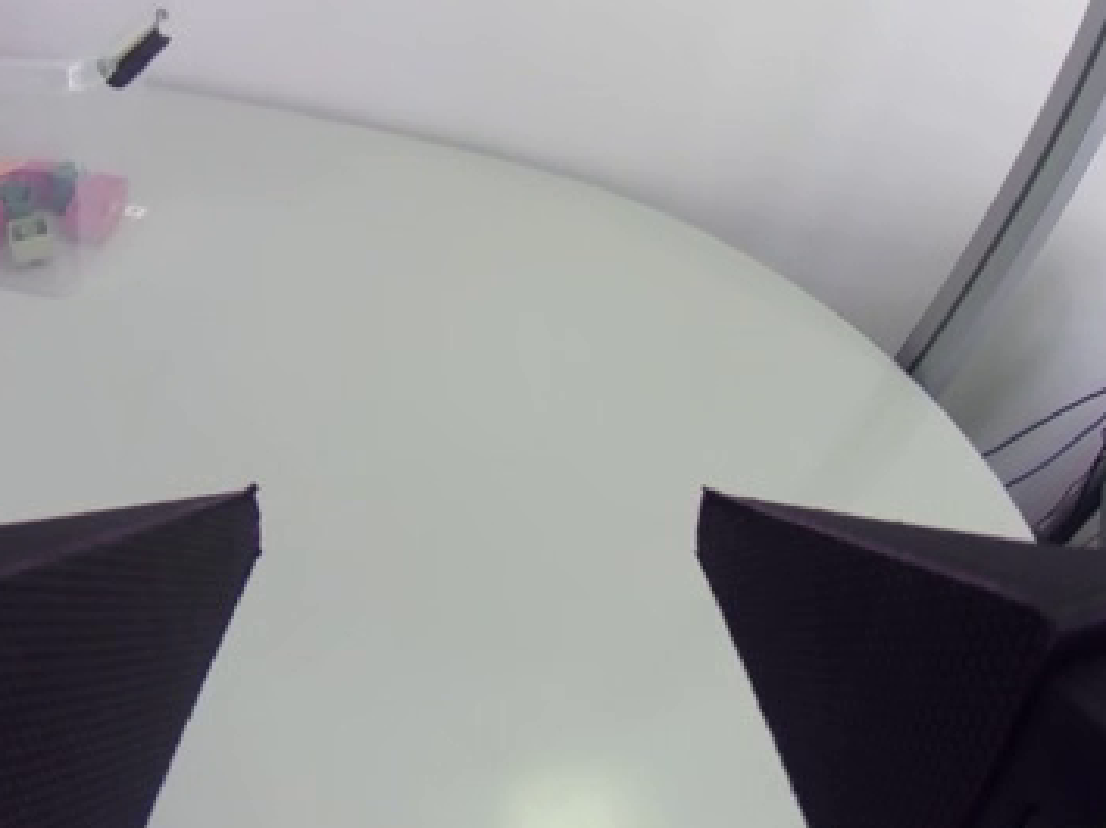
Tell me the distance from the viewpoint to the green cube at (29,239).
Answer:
0.399 m
